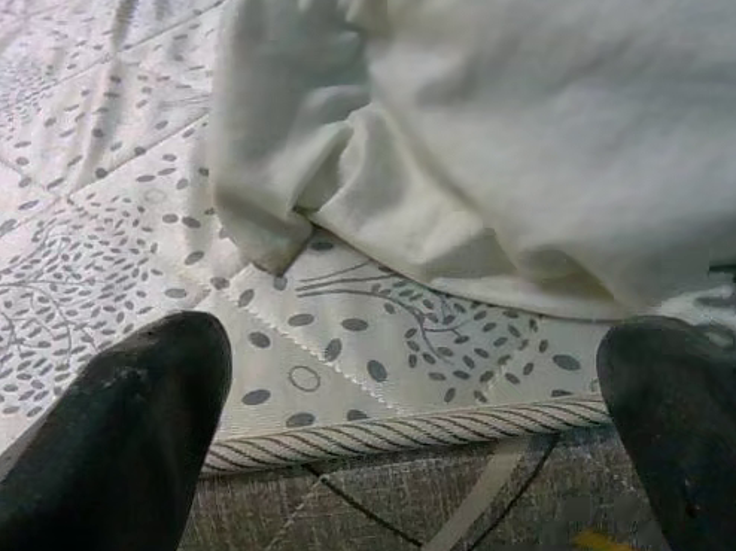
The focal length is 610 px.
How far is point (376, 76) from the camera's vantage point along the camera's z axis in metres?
0.209

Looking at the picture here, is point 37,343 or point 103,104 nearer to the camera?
point 37,343

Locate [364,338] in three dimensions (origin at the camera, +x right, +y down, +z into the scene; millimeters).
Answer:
(-1, 22, 206)

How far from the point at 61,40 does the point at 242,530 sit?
348 millimetres

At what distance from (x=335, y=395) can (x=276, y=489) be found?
0.111ft

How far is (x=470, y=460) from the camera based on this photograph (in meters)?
0.179

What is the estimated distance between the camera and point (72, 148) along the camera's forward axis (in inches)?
11.96

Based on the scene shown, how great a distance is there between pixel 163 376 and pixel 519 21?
0.144 m

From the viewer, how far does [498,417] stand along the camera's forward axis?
18.2 centimetres

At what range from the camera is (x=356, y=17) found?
8.07 inches

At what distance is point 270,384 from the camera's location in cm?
19.6

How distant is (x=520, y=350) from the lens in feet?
0.651

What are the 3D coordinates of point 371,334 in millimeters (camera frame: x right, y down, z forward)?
(1, 20, 207)

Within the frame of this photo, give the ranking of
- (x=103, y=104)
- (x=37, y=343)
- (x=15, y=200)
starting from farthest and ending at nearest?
(x=103, y=104)
(x=15, y=200)
(x=37, y=343)

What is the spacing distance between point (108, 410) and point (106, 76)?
0.337 m

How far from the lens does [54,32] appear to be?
40.4cm

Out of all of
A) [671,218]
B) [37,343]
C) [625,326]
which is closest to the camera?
[625,326]

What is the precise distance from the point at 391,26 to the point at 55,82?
24.5cm

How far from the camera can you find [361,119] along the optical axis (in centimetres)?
22.1

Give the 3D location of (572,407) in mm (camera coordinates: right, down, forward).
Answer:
(63, 41, 182)

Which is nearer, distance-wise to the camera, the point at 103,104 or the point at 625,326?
the point at 625,326
